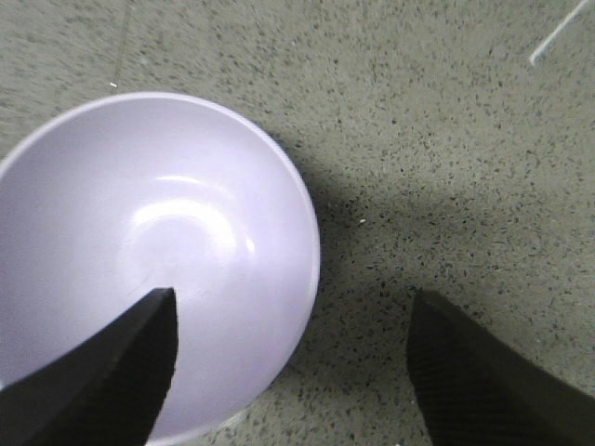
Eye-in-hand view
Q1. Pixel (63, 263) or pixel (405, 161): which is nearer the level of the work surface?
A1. It's pixel (405, 161).

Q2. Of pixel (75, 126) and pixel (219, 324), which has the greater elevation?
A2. It's pixel (75, 126).

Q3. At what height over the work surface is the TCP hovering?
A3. I'd estimate 11.3cm.

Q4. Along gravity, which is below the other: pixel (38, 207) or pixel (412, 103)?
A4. Pixel (412, 103) is lower.

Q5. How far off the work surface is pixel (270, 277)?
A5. It's 2.9cm up.

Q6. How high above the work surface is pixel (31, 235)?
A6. It's 3.6cm up.

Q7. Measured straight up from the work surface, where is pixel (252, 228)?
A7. Its height is 2.1cm.

